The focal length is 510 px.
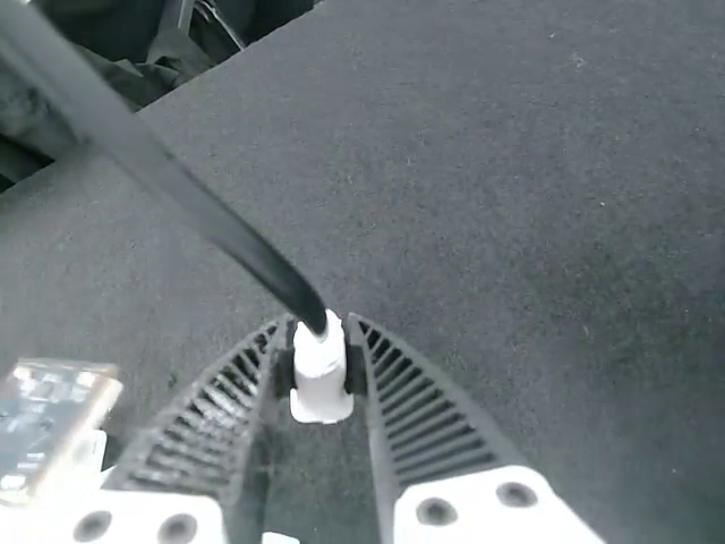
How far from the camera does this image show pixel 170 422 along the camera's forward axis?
9.3 cm

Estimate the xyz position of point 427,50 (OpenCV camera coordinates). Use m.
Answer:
(0.043, -0.128, 0.307)

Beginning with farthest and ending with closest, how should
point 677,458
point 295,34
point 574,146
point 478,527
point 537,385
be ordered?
point 295,34, point 574,146, point 537,385, point 677,458, point 478,527

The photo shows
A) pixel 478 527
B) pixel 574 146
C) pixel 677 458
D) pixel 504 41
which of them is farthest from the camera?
pixel 504 41

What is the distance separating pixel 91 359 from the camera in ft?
1.05

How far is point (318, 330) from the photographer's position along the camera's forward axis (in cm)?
11.4

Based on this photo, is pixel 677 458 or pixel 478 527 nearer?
pixel 478 527

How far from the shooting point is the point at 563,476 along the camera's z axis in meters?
0.19

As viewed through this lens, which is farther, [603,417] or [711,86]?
[711,86]

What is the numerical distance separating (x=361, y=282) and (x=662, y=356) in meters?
0.13

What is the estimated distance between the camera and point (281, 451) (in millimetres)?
239

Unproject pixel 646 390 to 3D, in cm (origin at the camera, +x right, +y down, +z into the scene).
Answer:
(10.5, 4.5, 18.7)

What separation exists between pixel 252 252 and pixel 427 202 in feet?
0.59

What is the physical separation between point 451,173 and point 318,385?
17.1 centimetres

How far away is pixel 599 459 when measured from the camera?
18.4cm

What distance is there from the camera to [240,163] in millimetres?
337

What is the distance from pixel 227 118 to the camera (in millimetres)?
365

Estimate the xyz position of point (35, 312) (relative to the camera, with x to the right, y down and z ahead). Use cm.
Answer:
(-22.6, 3.3, 36.5)

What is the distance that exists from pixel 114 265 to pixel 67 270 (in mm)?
49

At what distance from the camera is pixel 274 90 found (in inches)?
13.96

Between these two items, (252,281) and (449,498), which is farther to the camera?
(252,281)

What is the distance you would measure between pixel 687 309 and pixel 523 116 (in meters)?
0.12

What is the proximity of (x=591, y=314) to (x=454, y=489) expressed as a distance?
15.0 cm
